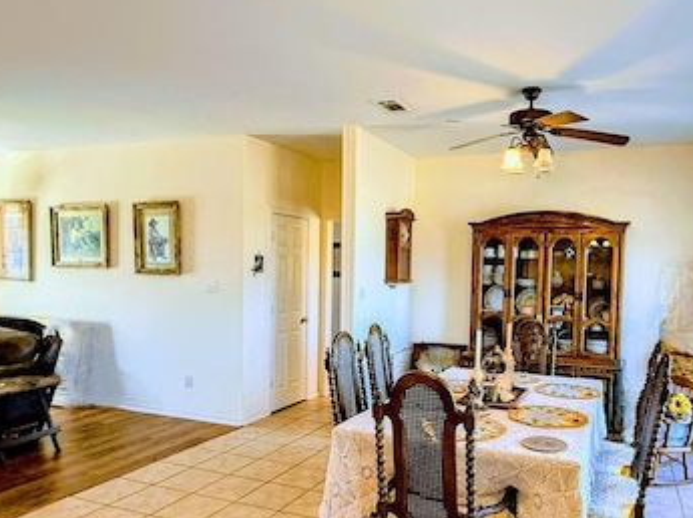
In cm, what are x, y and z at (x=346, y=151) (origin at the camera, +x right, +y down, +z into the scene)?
(5, -86, 456)

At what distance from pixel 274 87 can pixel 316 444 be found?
9.00 feet

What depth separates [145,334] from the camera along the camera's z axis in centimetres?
565

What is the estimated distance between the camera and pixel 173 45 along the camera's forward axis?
3.13 m

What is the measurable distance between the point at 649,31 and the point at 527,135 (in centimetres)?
83

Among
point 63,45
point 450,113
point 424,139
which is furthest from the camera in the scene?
point 424,139

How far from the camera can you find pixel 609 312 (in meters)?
4.49

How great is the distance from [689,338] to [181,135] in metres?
4.93

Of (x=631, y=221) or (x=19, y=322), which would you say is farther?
(x=19, y=322)

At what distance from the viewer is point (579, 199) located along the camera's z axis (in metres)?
4.88

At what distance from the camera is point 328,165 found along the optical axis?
6.14 metres

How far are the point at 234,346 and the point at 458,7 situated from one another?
3.66 m

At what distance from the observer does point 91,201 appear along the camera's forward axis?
19.6ft

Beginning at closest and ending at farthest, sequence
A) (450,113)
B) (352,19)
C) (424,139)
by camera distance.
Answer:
(352,19) → (450,113) → (424,139)

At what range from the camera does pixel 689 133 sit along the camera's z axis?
13.6ft

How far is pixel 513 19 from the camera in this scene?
244 centimetres

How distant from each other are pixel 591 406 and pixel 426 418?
133 centimetres

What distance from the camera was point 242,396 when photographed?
5.07 m

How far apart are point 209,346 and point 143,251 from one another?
1.15m

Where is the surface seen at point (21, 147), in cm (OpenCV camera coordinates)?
(-322, -110, 627)

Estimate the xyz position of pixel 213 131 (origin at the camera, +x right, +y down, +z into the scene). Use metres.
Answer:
(-1.09, -1.09, 5.06)

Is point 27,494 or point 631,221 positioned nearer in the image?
point 27,494

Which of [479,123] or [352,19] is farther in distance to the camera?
[479,123]
